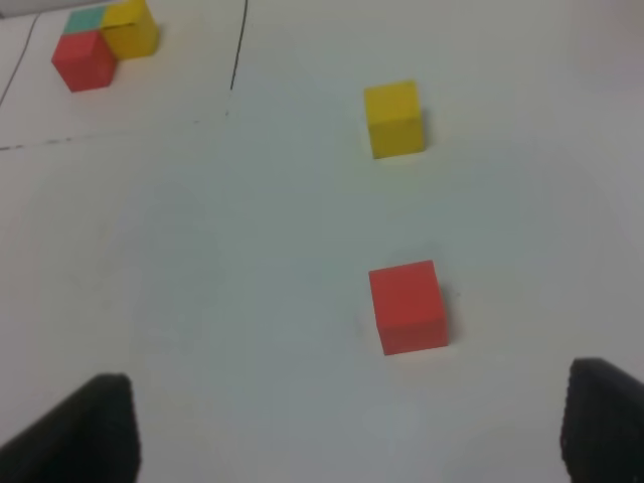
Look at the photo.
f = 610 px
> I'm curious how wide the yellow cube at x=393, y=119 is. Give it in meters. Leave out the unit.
0.039
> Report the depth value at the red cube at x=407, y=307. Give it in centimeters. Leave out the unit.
36.5
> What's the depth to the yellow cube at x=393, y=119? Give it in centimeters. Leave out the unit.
45.5
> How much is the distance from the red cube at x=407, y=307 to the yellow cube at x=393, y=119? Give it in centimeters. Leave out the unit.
15.8
